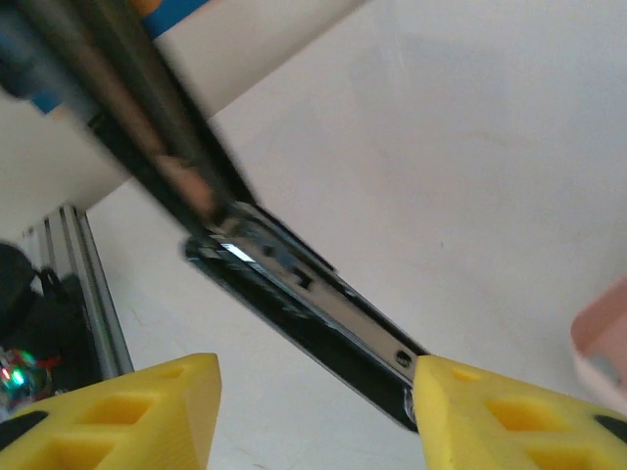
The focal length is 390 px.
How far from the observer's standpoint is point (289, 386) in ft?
0.980

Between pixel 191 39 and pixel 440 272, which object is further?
pixel 191 39

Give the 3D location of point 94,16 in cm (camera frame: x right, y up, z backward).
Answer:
(-4.5, 4.5, -7.8)

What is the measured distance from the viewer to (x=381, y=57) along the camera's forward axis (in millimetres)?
565

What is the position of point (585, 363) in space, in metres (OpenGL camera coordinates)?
(0.153, -0.072, -0.213)

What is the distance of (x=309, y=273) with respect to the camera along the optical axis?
0.443 feet

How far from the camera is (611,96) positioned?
35.4 cm

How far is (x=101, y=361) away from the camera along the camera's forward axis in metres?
0.390

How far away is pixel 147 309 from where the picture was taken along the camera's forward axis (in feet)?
1.364

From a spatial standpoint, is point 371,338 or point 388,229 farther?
point 388,229

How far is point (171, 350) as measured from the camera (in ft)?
1.206

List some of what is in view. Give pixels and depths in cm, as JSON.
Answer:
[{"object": "pale counter", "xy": [441, 147], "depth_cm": 39.8}, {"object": "pink tray", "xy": [602, 343], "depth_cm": 23.4}, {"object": "stapler", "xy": [313, 304], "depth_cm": 13.5}]

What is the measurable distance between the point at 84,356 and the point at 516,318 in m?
0.405

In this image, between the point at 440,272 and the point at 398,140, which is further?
the point at 398,140

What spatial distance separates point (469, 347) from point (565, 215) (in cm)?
13.3

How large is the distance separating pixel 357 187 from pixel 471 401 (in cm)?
35.1

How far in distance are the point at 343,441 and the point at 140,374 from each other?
0.220 m

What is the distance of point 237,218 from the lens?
0.127m
